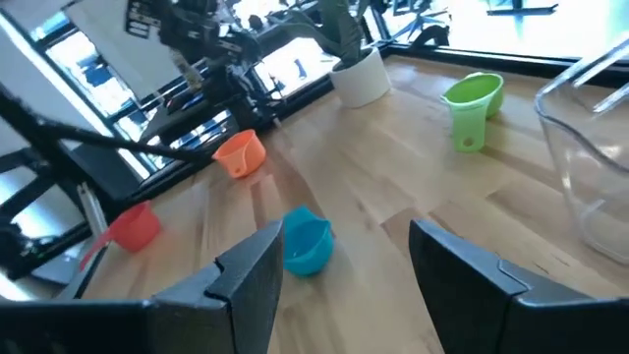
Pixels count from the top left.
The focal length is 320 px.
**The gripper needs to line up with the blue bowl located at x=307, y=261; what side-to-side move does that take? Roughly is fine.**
23 mm left to line up with the blue bowl located at x=307, y=261.

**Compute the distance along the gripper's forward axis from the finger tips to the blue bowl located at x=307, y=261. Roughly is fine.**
I'd say 147 mm.

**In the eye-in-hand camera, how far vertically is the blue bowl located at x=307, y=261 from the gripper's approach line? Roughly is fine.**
Go 115 mm down.

